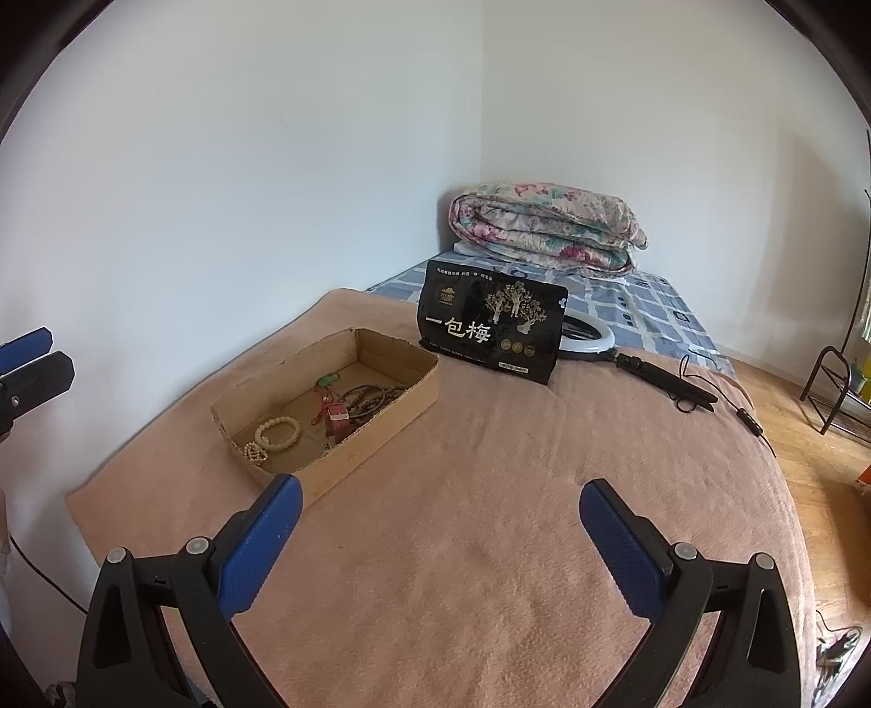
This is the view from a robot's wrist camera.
distance from camera to the pink blanket located at <449, 576>?
Options: 15.5 centimetres | 25.4 centimetres
Answer: 25.4 centimetres
Set the gripper width for the black snack bag located at <488, 318>: how wide is it?
Options: 7.1 centimetres | 14.9 centimetres | 31.2 centimetres
Answer: 14.9 centimetres
I'd like the distance from the camera to the black snack bag located at <488, 318>.
Options: 26.7 centimetres | 51.7 centimetres
Answer: 51.7 centimetres
